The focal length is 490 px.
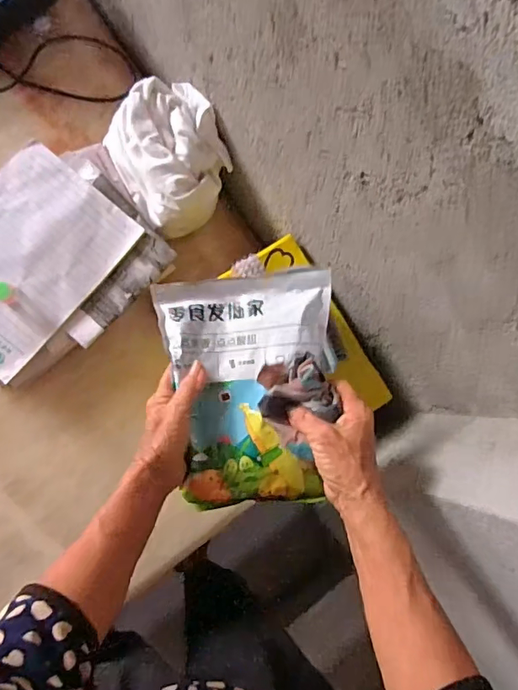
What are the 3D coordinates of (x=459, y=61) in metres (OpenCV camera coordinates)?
(0.125, -0.175, 0.326)

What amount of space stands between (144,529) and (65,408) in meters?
0.288

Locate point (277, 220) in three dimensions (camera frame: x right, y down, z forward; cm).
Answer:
(2.4, -16.3, 67.3)

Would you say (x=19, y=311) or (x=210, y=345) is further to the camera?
(x=19, y=311)

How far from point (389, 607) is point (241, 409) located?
209 mm

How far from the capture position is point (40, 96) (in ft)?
2.270

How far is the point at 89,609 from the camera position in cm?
33.6

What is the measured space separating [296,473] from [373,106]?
0.317m

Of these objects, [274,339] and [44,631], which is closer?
[44,631]

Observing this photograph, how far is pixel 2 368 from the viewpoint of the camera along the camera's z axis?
60.2 cm

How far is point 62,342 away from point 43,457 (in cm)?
15.4

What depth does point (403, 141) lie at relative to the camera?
40.2 cm

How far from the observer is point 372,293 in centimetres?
57.4

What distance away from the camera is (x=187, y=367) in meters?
0.472

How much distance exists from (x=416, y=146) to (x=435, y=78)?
54 mm

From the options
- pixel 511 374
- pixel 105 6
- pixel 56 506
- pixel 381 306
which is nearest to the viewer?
pixel 511 374

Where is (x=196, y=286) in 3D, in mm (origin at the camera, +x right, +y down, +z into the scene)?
(-63, -57, 498)

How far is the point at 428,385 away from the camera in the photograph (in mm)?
585

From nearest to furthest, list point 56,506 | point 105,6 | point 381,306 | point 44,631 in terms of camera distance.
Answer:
point 44,631 < point 381,306 < point 56,506 < point 105,6

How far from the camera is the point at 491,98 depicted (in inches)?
12.66

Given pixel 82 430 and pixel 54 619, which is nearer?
pixel 54 619

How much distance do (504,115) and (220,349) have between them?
290mm

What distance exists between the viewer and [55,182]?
646 millimetres
